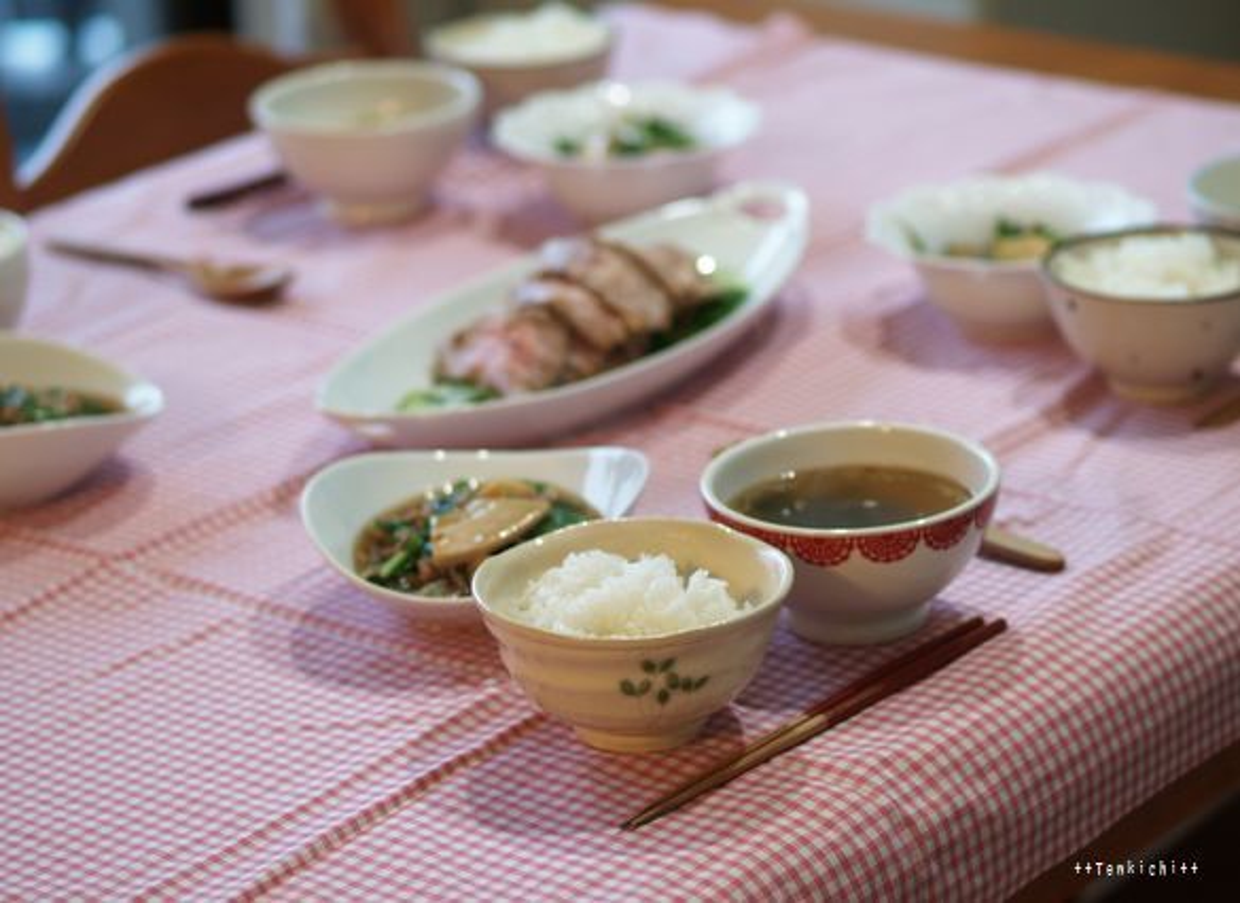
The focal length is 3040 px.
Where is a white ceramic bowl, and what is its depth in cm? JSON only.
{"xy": [424, 471], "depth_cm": 123.4}
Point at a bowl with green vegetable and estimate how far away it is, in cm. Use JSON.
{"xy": [454, 518], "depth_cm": 118.5}
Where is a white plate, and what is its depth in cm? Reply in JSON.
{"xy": [537, 416], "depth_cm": 131.3}
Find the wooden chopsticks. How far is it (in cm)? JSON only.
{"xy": [829, 711], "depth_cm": 109.2}
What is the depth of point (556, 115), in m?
1.666
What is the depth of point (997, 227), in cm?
144.9
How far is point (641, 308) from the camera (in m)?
1.379
